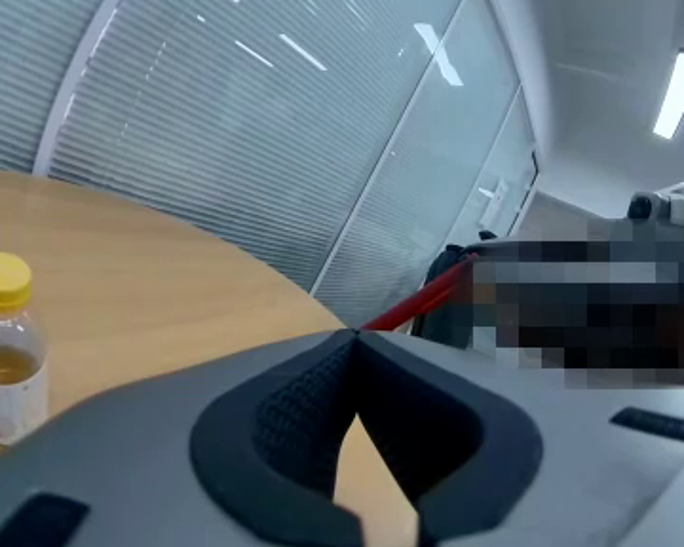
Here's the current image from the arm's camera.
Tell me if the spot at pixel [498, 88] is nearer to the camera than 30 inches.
No.
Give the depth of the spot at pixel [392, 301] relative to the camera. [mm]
Roughly 2052 millimeters.
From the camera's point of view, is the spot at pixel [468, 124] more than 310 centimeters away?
No.
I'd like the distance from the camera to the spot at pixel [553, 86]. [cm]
Roughly 218 centimeters.
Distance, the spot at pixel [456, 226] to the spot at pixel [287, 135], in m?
Roughly 1.69 meters.
